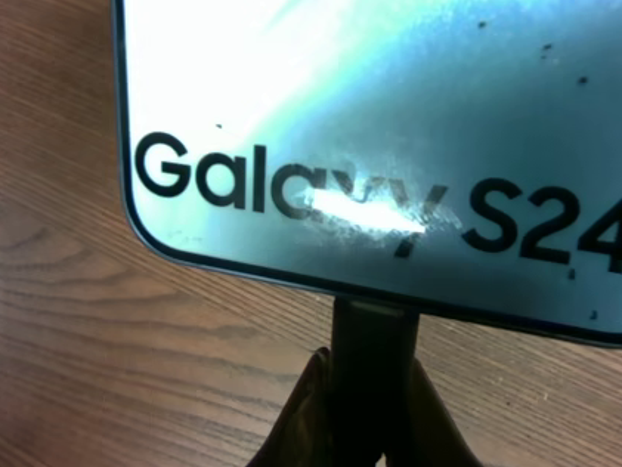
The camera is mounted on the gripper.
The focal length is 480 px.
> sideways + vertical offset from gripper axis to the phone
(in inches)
right: 0.3, up: 2.2
